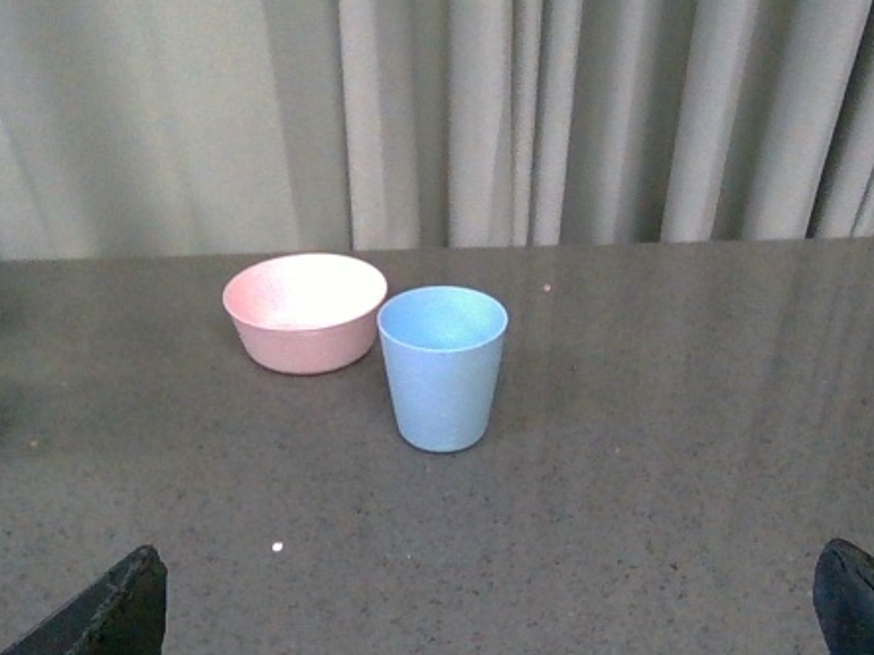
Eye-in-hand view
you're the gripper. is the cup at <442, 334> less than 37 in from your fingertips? Yep.
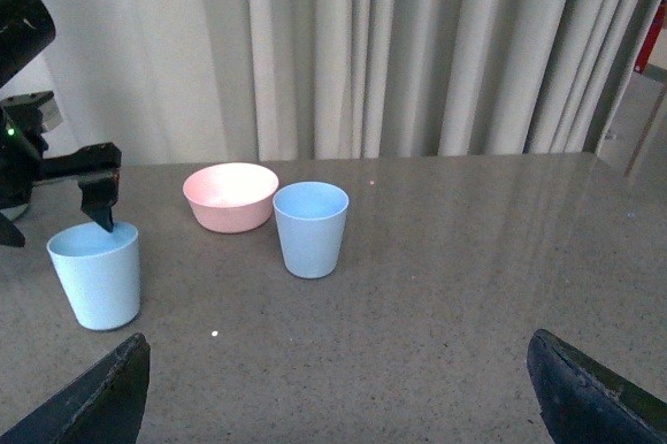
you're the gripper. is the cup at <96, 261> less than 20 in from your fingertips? Yep.
